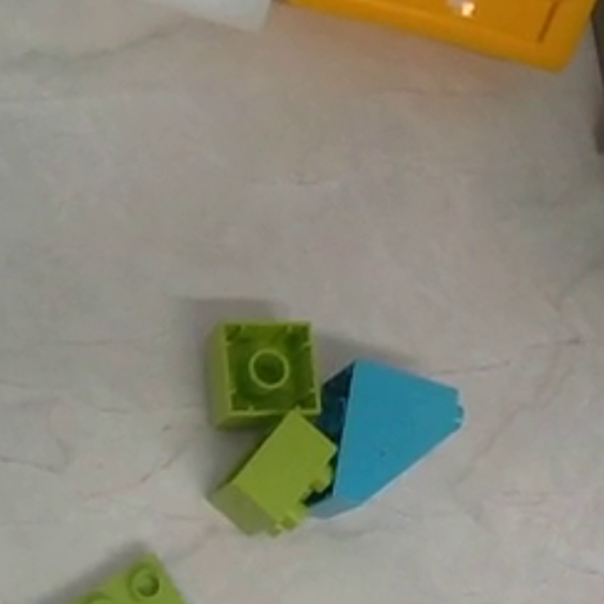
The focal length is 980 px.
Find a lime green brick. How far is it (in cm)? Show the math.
Position in the image: (264, 495)
Opposite edges: (239, 525), (325, 435)
Apparent size = sqrt((325 - 239)^2 + (525 - 435)^2) = 124 px
Physical size ≈ 3.9 cm
Depth = focal length * physical size / apparent size = 980 * 3.9 / 124 = 30.8 cm
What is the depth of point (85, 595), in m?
0.287
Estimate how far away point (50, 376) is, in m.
0.312
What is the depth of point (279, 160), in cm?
36.7
